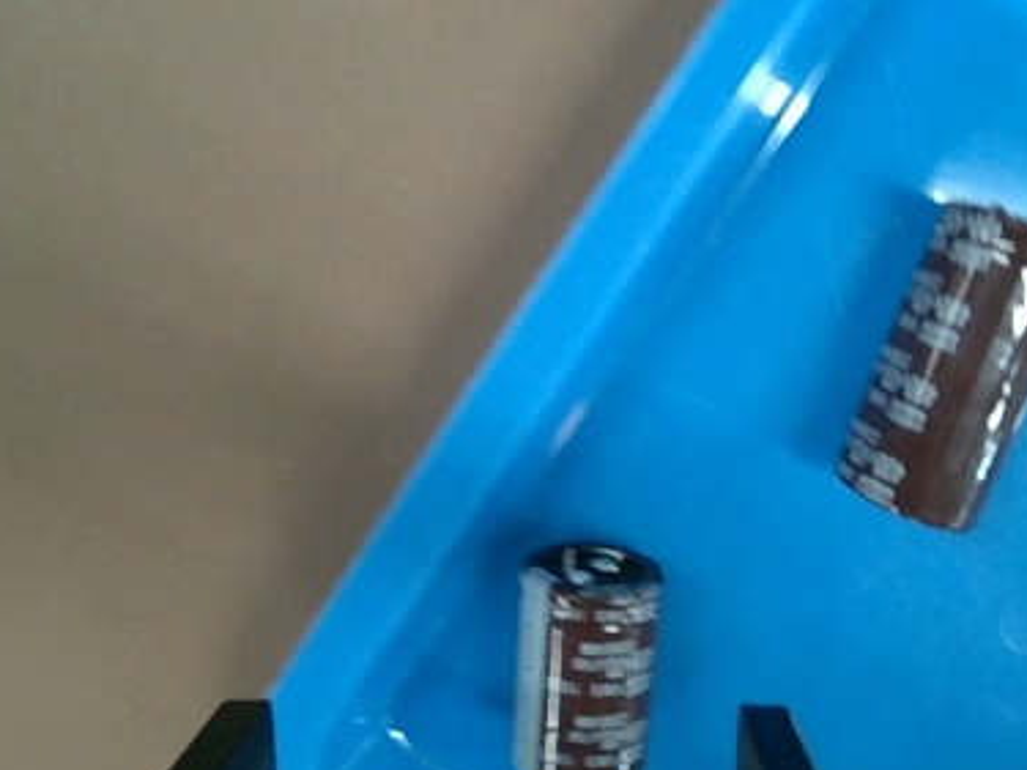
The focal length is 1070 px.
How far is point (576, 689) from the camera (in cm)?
21.6
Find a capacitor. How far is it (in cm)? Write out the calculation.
Position in the image: (590, 667)
Endpoints: (515, 667), (652, 672)
Size in the image = √((652 - 515)² + (672 - 667)²) = 137 px
True size ≈ 2.8 cm
Distance from the camera = focal length · true size / size in the image = 1070 · 2.8 / 137 = 21.9 cm
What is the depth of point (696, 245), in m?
0.220
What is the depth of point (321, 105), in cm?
22.3
